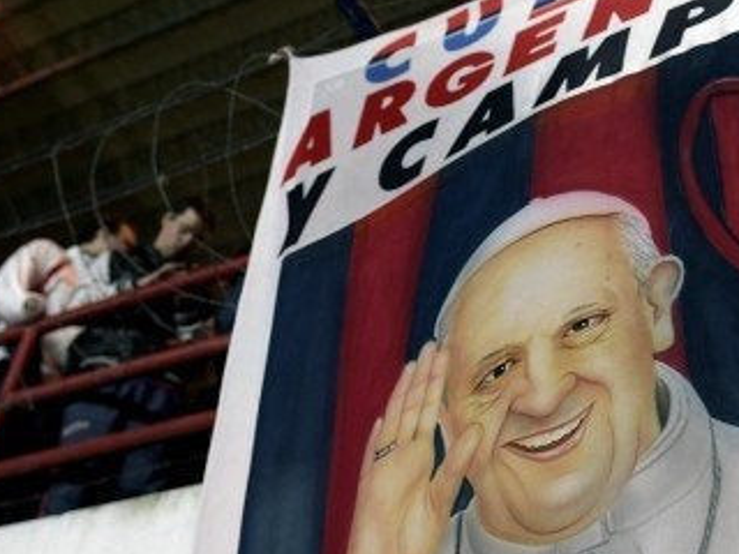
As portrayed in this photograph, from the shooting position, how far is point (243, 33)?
8.05 meters

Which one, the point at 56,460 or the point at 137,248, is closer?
the point at 56,460

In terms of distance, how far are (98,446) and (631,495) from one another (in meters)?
2.71

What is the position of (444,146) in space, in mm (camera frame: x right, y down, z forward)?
(197, -342, 3117)

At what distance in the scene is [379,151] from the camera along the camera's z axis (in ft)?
10.8

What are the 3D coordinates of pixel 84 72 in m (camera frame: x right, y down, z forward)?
(-2.00, -1.43, 8.38)

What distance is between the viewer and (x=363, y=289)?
9.60 feet

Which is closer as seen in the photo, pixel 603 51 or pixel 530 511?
pixel 530 511

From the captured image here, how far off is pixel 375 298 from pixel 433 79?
818 mm

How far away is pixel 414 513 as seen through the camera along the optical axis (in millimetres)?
2346

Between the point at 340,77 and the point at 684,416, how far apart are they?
1.94 metres

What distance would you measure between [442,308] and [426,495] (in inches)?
18.6

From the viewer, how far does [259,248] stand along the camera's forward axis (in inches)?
129

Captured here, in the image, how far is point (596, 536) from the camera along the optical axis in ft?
6.73

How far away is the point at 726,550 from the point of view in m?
1.85

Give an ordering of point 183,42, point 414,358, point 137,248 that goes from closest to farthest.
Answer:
1. point 414,358
2. point 137,248
3. point 183,42

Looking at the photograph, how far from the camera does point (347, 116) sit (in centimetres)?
350

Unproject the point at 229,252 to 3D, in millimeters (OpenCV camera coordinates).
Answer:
(-1091, -189, 9333)

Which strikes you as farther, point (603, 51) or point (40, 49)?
point (40, 49)

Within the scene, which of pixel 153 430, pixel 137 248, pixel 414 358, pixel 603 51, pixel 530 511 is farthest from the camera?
pixel 137 248

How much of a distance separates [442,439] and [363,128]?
4.12 ft

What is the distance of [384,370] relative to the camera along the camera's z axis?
267 centimetres

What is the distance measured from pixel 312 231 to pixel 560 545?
1351 mm
